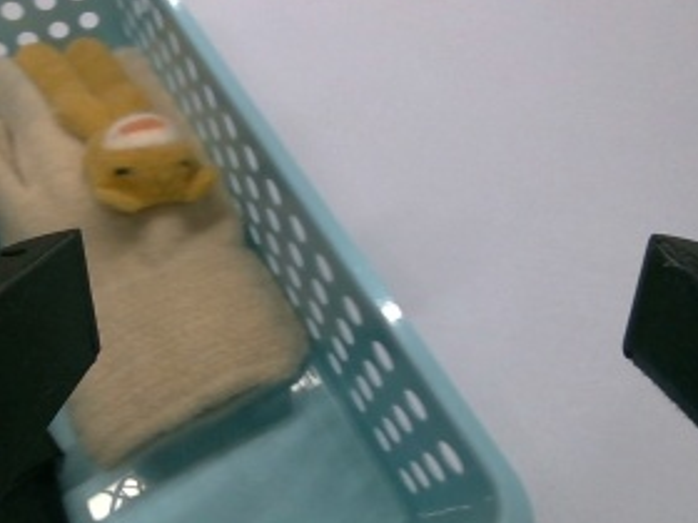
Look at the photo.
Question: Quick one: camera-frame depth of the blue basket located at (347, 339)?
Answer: 16.6 cm

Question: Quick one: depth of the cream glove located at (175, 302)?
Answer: 17.2 cm

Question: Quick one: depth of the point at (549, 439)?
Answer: 20.8 cm

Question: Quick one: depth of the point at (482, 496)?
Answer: 13.4 cm

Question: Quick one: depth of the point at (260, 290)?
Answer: 18.3 cm

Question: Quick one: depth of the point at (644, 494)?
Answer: 20.2 cm

